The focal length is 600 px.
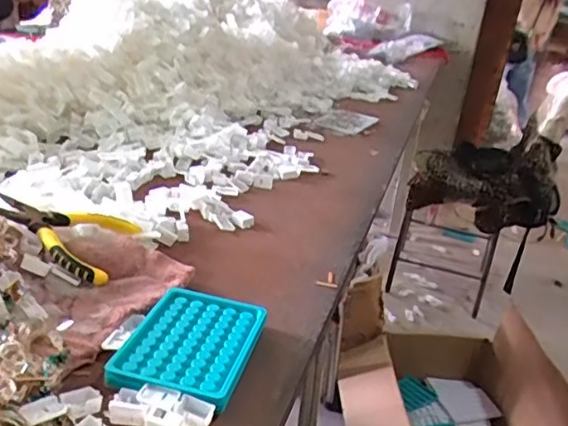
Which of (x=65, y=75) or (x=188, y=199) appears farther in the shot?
(x=65, y=75)

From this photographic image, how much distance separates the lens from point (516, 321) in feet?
4.840

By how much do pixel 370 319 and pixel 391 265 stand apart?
57.2 centimetres

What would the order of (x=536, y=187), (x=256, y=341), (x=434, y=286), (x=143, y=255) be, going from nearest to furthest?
1. (x=256, y=341)
2. (x=143, y=255)
3. (x=536, y=187)
4. (x=434, y=286)

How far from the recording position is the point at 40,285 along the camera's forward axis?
0.550 m

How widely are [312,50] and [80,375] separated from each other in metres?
1.161

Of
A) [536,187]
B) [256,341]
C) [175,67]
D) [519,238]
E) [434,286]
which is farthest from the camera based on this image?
[519,238]

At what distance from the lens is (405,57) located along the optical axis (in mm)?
1909

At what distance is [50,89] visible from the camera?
962mm

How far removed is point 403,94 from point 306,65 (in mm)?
261

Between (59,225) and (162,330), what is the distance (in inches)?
7.36

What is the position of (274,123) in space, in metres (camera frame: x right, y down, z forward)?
(-0.018, -0.165, 1.110)

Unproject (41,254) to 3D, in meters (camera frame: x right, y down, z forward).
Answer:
(-0.237, 0.040, 0.582)

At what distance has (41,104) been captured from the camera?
3.163 feet

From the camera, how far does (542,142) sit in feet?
5.693

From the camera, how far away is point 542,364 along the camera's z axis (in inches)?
52.03

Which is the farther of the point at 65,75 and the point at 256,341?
the point at 65,75

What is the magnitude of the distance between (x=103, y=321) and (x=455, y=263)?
1998mm

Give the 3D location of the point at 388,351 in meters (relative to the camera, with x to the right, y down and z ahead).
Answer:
(0.252, 0.336, 1.458)

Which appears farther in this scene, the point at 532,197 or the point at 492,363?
the point at 532,197

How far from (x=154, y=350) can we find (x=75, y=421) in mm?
83

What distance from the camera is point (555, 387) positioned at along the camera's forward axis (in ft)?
4.184

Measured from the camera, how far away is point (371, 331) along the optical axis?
1517 millimetres
